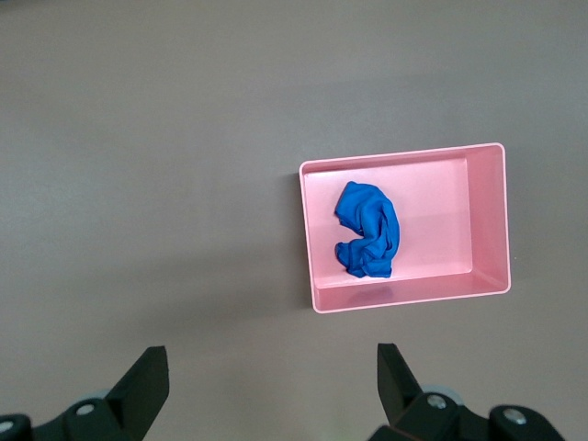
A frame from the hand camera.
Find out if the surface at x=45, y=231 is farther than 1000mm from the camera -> Nope
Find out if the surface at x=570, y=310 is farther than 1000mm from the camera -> Nope
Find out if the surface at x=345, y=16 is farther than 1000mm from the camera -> Nope
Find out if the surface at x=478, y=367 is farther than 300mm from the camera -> Yep
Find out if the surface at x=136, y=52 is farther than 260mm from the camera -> Yep
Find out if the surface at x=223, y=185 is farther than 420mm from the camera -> Yep
